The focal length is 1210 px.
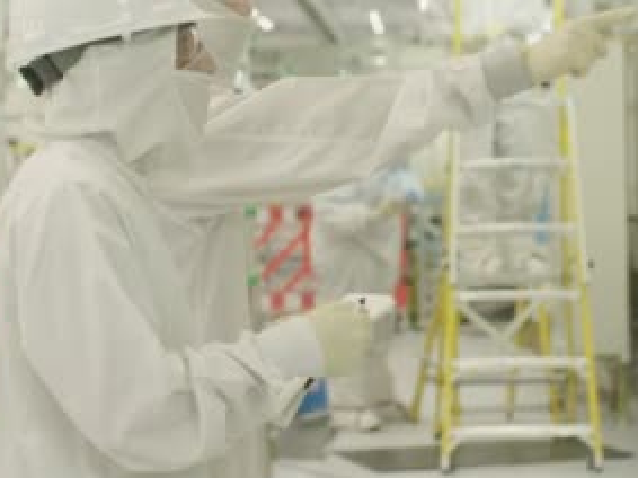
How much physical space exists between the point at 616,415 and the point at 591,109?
64.1 inches

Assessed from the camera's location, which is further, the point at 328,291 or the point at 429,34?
the point at 429,34

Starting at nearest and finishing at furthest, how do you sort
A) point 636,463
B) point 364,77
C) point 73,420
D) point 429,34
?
point 73,420, point 364,77, point 636,463, point 429,34

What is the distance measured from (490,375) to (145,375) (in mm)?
5920

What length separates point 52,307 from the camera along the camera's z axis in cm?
158

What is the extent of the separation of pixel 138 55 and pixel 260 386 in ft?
1.60

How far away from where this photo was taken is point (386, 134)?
7.11 feet

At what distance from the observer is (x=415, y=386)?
6.96m

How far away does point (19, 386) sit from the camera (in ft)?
5.51

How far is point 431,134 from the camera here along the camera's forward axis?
7.04ft

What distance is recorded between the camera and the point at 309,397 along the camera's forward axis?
6.42 metres

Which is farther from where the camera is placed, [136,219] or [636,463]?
[636,463]

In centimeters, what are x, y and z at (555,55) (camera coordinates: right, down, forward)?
(39, -30, 196)

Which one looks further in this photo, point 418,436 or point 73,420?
point 418,436

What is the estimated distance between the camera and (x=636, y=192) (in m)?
6.66

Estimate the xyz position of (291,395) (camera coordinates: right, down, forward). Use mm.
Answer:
(-40, 238, 1857)

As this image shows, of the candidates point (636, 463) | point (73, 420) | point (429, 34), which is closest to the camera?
point (73, 420)

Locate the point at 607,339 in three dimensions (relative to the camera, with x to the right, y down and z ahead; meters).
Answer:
(1.51, 0.53, 6.29)

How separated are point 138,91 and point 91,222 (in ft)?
0.71

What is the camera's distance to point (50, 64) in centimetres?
173

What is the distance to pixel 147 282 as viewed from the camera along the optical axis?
1715mm

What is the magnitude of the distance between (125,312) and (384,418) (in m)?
4.98

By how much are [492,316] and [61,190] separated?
7803 millimetres
